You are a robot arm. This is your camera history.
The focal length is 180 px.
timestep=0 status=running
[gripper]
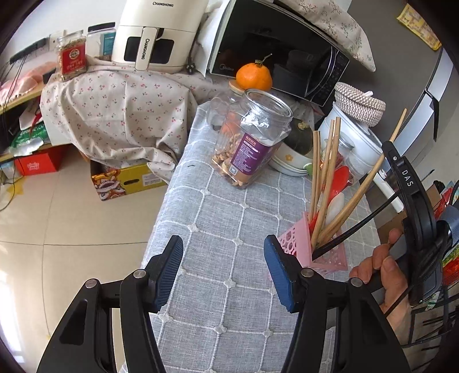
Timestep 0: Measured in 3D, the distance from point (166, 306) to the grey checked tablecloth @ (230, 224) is 16.5 cm.
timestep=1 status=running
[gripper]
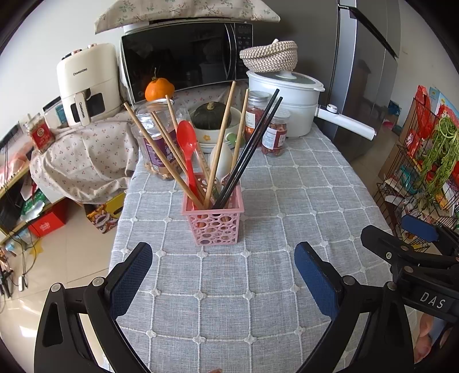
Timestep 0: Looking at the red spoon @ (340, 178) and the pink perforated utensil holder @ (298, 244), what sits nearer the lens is the red spoon.
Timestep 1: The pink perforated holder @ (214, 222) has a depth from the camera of 24.0 cm.
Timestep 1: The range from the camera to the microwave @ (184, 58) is 43.3 cm.
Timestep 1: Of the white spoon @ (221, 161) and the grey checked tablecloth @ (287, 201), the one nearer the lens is the white spoon.
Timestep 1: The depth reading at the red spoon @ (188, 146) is 23.0 cm.
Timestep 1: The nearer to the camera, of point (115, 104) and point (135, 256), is point (135, 256).
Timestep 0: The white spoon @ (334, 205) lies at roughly 20.7 cm from the camera.
